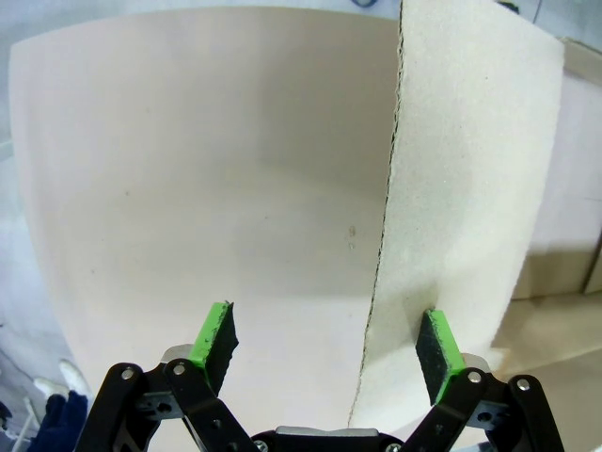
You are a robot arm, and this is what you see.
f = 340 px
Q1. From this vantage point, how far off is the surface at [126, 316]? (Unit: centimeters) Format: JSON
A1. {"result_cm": 32.0}

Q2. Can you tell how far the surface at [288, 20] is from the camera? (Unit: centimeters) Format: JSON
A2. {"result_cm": 21.0}

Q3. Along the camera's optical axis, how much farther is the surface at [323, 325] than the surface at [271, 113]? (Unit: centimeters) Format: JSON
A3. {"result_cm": 8.9}

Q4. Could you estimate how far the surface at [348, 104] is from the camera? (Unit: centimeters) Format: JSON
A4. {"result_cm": 23.8}

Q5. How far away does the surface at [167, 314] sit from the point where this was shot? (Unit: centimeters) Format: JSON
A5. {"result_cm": 31.8}

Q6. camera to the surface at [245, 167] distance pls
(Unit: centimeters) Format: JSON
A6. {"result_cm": 25.7}

